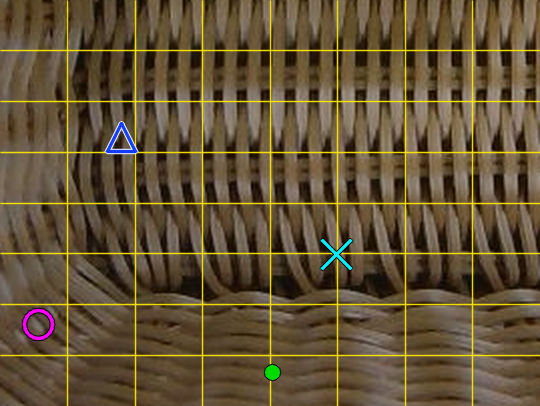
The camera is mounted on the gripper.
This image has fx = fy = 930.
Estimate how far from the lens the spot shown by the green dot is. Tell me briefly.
I'd estimate 187 mm.
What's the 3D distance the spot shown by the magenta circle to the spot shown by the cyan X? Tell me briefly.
66 mm
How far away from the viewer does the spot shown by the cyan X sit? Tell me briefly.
210 mm, roughly.
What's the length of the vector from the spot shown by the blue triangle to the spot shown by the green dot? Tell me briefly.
I'd say 65 mm.
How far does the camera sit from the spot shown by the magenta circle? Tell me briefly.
Close to 199 mm.
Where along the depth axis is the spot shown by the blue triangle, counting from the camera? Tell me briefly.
Maybe 214 mm.
